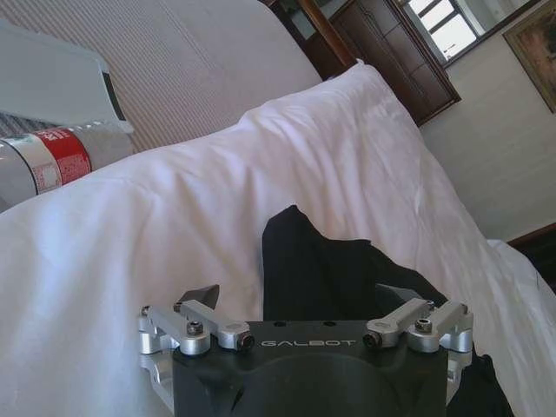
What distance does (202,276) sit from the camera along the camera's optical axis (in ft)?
0.718

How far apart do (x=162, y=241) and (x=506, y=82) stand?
3.618 meters

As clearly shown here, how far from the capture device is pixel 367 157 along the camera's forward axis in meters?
0.655

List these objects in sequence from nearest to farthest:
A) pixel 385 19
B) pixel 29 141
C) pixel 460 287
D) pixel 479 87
1. pixel 29 141
2. pixel 460 287
3. pixel 385 19
4. pixel 479 87

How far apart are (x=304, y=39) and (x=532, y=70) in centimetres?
196.3

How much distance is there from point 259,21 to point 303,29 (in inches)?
93.01

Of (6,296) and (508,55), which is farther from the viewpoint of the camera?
(508,55)

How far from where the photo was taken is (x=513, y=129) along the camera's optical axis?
3079 mm

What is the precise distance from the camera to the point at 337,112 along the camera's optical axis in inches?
25.43

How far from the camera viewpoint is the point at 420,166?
3.295ft

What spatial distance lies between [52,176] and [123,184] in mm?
124

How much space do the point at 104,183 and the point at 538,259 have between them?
4.016 m

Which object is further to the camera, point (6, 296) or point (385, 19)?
point (385, 19)

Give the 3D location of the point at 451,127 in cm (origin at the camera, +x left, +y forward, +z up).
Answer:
(-163.0, 324.0, 81.4)

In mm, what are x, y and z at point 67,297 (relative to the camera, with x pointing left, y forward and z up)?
(96, 154, -38)

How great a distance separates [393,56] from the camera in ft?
9.056

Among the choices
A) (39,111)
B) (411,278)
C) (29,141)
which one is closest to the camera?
(29,141)

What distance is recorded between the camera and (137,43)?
1.903 feet

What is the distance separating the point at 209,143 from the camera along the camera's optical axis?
12.68 inches

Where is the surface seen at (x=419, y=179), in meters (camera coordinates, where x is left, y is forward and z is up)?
(-0.352, 0.865, 0.085)

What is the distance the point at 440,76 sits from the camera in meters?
2.707

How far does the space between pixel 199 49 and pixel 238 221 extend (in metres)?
0.612
